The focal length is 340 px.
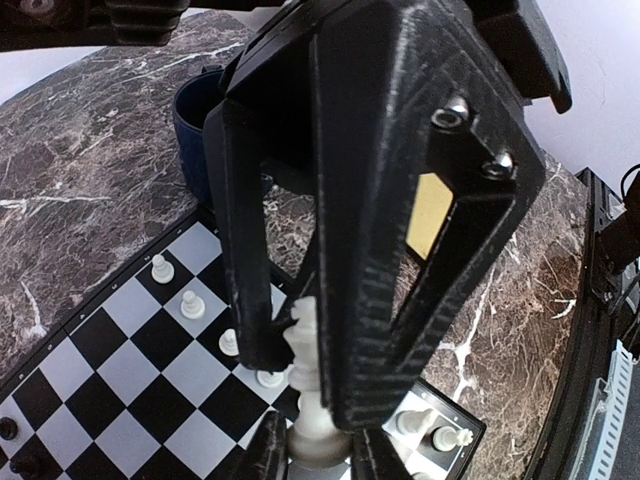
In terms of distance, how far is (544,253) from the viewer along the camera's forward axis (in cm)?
33.3

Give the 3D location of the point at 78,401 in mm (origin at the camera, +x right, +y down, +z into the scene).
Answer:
(-146, 100, 164)

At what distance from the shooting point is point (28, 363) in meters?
0.166

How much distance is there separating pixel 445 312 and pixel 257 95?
0.244 feet

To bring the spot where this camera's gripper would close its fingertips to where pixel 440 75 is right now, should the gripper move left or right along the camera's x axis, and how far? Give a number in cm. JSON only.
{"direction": "right", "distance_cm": 1.9}

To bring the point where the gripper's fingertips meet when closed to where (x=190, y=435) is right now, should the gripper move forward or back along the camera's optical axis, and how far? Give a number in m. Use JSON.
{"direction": "forward", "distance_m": 0.079}

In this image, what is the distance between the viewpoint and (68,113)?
30.9 centimetres

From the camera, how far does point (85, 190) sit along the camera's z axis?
263mm

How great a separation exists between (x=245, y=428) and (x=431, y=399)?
0.126 metres

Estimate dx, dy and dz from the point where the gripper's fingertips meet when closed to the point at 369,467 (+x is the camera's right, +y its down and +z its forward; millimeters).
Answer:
(10, -4, -29)

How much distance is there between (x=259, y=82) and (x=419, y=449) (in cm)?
22.5

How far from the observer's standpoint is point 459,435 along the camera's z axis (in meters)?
0.175

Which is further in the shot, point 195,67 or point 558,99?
point 195,67

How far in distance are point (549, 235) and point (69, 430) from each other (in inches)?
19.65

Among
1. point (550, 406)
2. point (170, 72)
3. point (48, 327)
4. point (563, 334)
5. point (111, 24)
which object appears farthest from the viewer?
point (170, 72)

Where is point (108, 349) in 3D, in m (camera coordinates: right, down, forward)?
(-0.130, 0.070, 0.187)

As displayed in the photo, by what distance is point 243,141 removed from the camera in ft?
0.307

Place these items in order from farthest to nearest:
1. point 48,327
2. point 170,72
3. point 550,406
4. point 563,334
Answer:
point 170,72, point 563,334, point 550,406, point 48,327

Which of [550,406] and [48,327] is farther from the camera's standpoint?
[550,406]

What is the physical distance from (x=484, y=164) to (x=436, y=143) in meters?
0.013

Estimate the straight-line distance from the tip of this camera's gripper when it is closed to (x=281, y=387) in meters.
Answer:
0.115

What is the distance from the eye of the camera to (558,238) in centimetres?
35.3

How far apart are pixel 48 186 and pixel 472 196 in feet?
1.118

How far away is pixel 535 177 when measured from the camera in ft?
0.242

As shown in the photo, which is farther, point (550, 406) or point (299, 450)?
point (550, 406)

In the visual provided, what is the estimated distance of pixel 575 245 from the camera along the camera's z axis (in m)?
0.355

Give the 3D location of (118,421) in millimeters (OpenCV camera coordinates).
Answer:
(-117, 109, 165)
